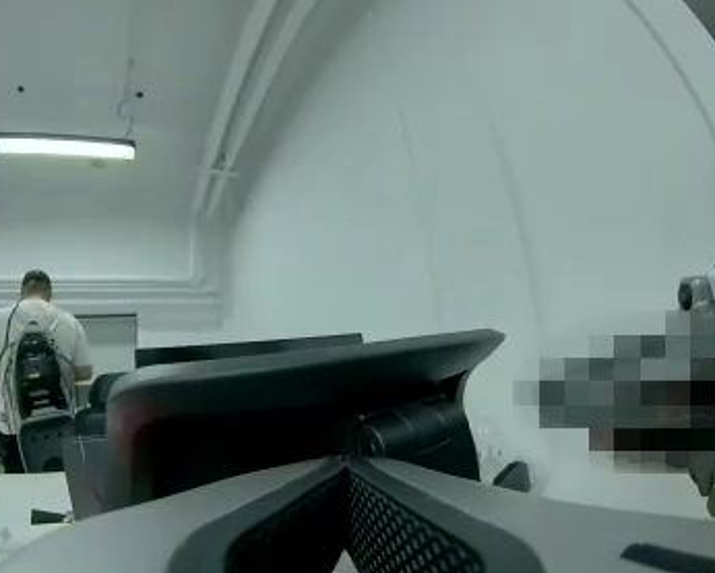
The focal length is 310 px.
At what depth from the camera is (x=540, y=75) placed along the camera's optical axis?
65.7cm

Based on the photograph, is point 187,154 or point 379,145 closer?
point 379,145

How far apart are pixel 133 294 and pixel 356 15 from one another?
324.2cm

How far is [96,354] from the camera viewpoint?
2862 millimetres

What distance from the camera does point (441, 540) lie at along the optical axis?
65 mm

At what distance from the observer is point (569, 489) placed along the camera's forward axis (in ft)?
1.929

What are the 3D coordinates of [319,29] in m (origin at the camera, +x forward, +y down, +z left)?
(1.746, -1.712, 0.231)

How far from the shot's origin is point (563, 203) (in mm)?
646

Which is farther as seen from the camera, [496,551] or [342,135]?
[342,135]

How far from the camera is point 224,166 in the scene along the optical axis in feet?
8.140

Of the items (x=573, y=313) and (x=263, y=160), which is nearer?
(x=573, y=313)

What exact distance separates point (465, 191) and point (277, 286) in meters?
1.637

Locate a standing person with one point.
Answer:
(32, 356)

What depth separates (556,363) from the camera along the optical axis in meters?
0.653

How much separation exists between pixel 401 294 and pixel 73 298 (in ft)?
11.314

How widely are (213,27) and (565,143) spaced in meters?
2.367

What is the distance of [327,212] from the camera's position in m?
1.597

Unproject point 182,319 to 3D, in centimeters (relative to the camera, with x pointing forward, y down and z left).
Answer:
(335.0, 38.1, 206.2)
